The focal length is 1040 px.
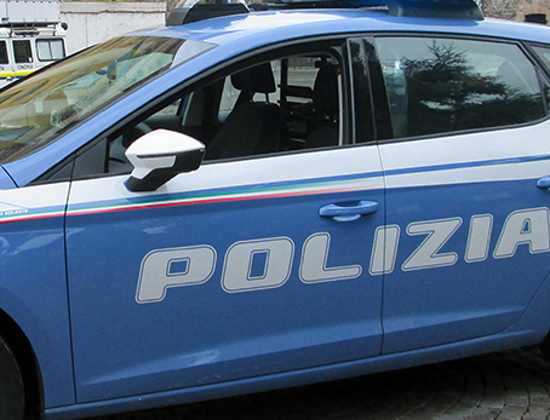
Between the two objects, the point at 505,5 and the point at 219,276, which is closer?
the point at 219,276

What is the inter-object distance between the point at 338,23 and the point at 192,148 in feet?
3.49

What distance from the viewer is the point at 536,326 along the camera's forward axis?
4.50 meters

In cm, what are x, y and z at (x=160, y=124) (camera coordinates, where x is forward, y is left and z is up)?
(380, 42, 32)

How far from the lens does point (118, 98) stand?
12.4 feet

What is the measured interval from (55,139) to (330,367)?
53.1 inches

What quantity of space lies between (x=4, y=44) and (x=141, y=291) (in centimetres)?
1643

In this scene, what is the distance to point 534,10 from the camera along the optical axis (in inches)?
2158

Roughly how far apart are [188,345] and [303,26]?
1.35m

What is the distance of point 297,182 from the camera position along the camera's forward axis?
3874 mm

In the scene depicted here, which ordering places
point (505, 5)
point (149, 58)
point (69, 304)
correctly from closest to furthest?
1. point (69, 304)
2. point (149, 58)
3. point (505, 5)

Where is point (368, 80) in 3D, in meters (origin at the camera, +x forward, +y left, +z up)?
(4.17, -0.37, 0.51)

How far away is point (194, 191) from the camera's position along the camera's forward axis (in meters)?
3.65

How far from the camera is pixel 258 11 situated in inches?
189

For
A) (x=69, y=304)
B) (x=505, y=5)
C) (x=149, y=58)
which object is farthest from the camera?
(x=505, y=5)

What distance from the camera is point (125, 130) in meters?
3.68

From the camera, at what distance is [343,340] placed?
158 inches

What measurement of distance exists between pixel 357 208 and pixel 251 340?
637 millimetres

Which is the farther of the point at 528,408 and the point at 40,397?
the point at 528,408

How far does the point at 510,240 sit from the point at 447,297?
0.36 meters

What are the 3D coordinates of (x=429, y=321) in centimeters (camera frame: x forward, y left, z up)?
(420, -60, -43)

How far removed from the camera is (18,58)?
19035 mm

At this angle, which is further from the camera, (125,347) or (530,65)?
(530,65)
